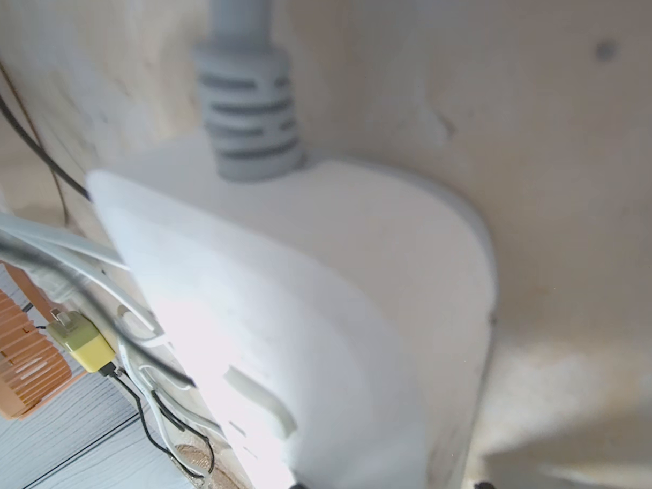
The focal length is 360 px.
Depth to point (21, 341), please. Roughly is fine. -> Approx. 17 in
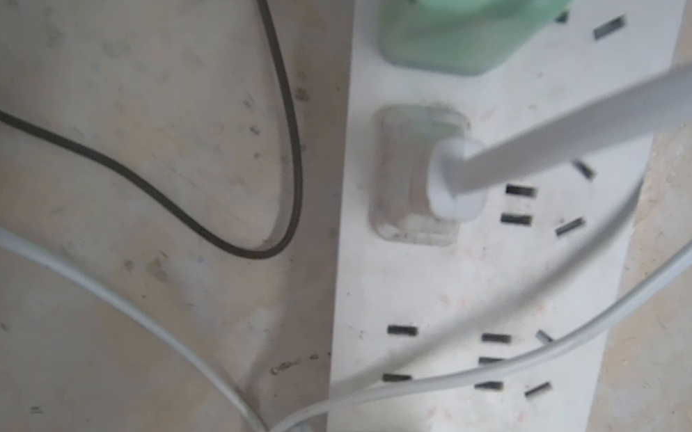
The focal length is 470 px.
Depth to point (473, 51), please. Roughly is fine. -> Approx. 3 in
